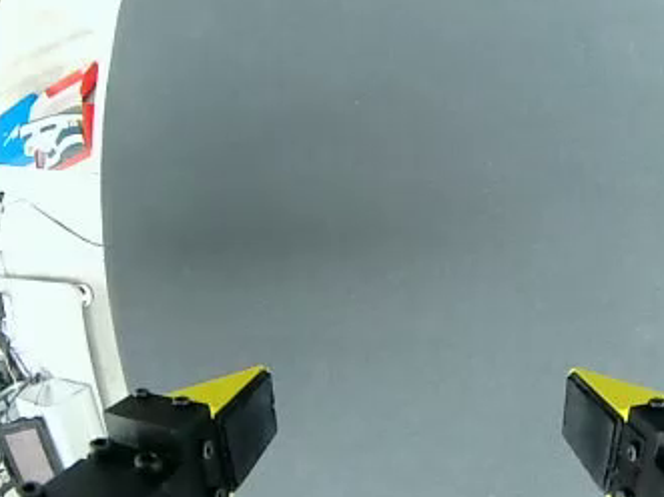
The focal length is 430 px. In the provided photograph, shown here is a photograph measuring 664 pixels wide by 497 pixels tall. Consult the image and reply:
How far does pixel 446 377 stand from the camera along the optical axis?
31.1cm

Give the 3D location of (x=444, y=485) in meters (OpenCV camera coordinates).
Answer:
(0.088, 0.209, 0.319)

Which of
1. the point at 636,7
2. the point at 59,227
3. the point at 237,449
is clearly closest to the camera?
the point at 237,449

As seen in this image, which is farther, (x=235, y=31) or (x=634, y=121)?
(x=235, y=31)

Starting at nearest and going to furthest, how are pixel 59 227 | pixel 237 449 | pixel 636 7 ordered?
pixel 237 449 < pixel 636 7 < pixel 59 227

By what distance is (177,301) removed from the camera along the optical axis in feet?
1.157

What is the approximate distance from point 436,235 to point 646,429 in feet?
0.823

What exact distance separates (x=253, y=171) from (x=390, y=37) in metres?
0.149

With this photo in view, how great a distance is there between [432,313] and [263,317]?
0.436 ft

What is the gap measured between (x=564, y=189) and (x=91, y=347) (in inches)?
57.51

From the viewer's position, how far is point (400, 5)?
0.970 feet

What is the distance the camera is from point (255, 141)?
327 millimetres

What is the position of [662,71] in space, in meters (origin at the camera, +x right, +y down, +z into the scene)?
(0.270, -0.151, 0.252)

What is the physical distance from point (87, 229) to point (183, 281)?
1.145 meters

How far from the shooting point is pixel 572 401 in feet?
0.309

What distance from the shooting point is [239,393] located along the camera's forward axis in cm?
10.2

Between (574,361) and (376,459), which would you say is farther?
(376,459)

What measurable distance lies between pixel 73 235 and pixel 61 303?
234 millimetres

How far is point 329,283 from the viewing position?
32.3 cm

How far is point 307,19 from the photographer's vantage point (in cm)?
31.2

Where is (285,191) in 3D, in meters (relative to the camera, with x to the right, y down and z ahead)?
(-0.036, -0.043, 0.325)

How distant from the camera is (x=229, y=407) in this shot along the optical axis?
95 mm
